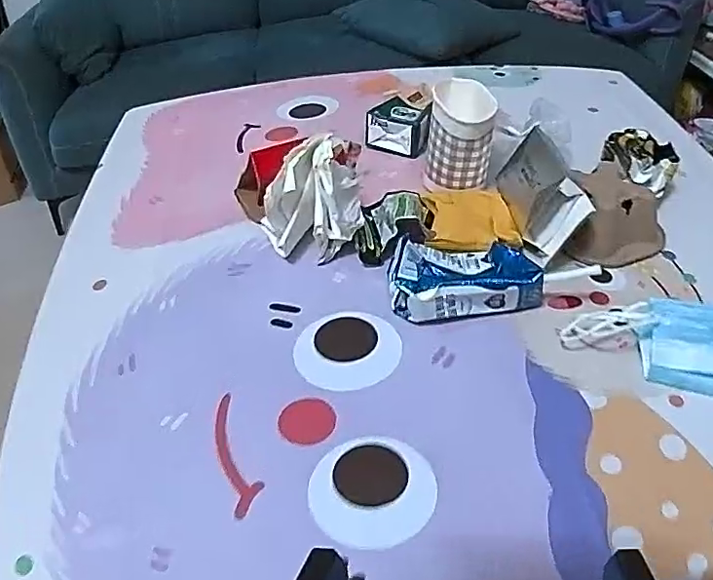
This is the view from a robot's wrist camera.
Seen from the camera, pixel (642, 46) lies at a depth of 1.60 metres.
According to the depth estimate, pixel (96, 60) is 1.61 metres from the camera.
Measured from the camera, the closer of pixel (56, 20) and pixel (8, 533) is pixel (8, 533).
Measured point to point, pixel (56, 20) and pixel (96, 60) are 0.20 metres apart.
